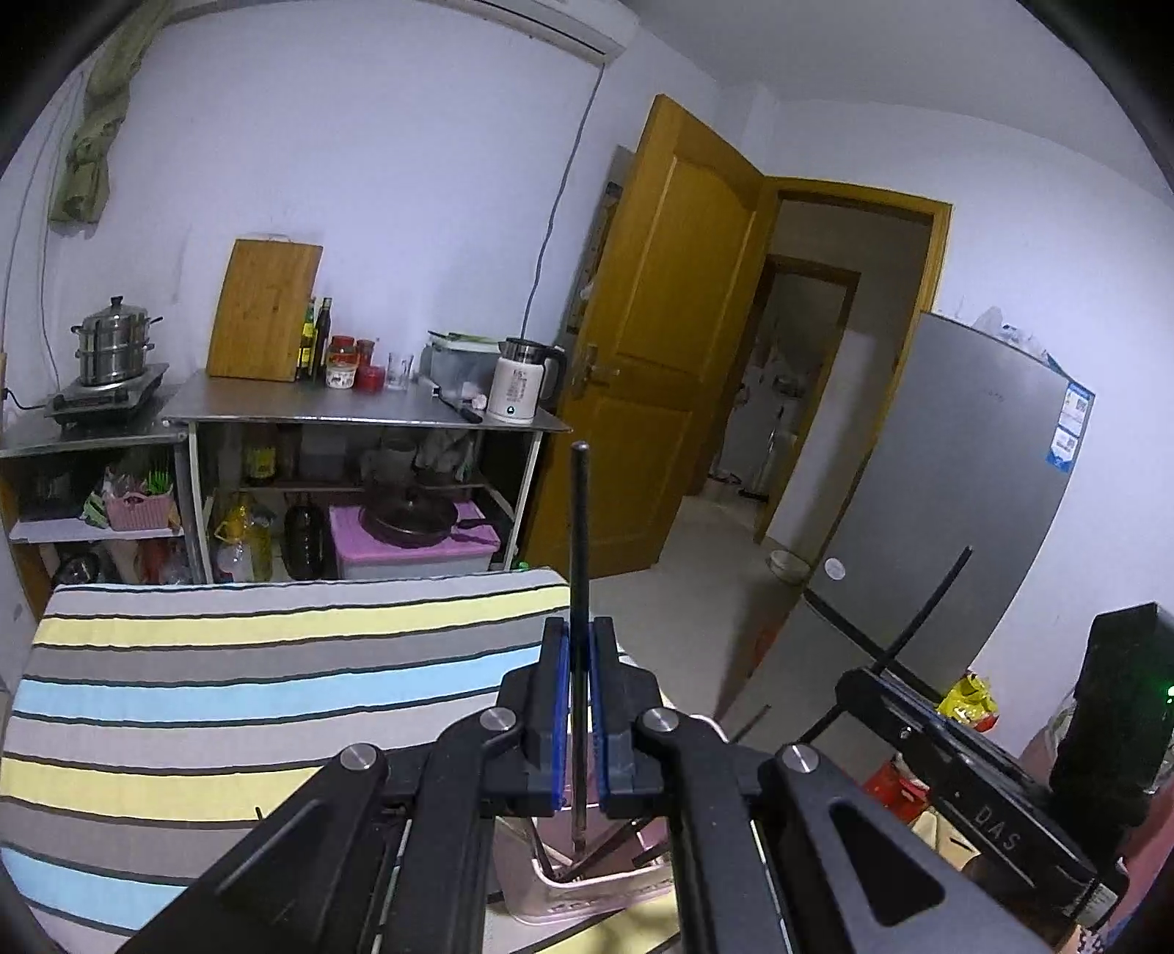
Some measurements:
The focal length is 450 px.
(1) To place the grey fridge at (960, 439) at the cutting board at (266, 286), would a person move it down or up in the picture?
Solution: Up.
(2) Looking at the picture, would you say the grey fridge at (960, 439) is left or right of the cutting board at (266, 286)?
Solution: Right.
(3) Can you tell me if the kettle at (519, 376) is right or left of the grey fridge at (960, 439) in this shot?
Solution: Left.
(4) Would you say the grey fridge at (960, 439) is closer to the viewer than the kettle, or farther from the viewer?
Solution: Closer.
(5) Compared with 10 cm, is the kettle narrower? Write 1 for yes and 0 for no.
Solution: 0
